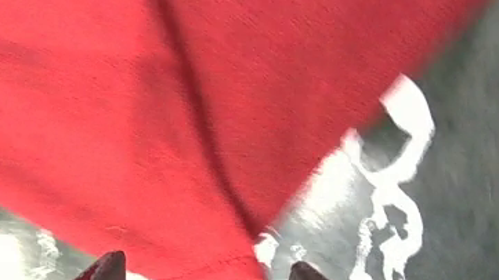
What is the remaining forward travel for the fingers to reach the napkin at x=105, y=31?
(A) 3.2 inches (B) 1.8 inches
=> A
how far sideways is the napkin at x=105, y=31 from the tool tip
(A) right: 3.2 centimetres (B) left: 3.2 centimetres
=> B
